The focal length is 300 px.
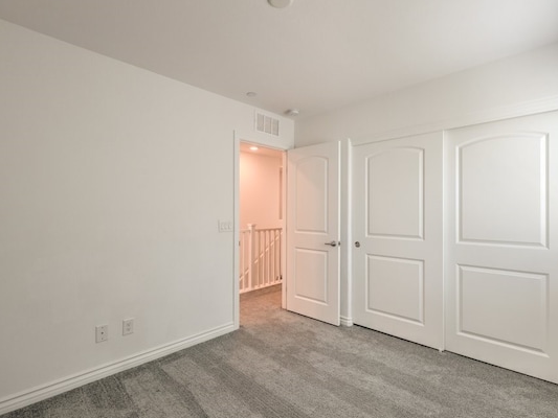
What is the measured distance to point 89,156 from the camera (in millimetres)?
2122

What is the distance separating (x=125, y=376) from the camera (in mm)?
2157

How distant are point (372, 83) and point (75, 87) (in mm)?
2316

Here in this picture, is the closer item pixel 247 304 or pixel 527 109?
pixel 527 109

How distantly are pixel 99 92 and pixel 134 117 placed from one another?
0.88 feet

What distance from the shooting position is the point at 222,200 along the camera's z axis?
2.93 metres

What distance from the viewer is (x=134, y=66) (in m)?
2.35

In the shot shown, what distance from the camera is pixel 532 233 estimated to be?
2102 millimetres

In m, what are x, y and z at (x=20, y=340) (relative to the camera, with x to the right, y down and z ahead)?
(-1.60, 0.81, 1.84)

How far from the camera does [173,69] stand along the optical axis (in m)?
2.40

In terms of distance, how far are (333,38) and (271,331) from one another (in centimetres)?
261

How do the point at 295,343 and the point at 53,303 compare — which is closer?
the point at 53,303

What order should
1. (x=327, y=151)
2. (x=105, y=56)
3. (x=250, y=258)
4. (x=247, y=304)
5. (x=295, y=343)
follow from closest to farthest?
(x=105, y=56), (x=295, y=343), (x=327, y=151), (x=247, y=304), (x=250, y=258)

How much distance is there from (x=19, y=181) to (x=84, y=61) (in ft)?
3.08

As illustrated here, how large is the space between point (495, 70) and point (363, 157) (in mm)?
1225

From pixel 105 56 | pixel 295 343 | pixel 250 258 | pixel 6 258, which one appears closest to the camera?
pixel 6 258

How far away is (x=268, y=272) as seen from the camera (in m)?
4.90

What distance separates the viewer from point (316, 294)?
10.8ft

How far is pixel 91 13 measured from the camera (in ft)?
5.73

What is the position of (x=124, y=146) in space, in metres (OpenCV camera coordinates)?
(-1.19, -0.48, 2.29)

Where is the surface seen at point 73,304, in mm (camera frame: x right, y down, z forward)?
(-1405, 659, 2033)

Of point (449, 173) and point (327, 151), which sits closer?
point (449, 173)

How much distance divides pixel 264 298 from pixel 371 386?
7.53ft
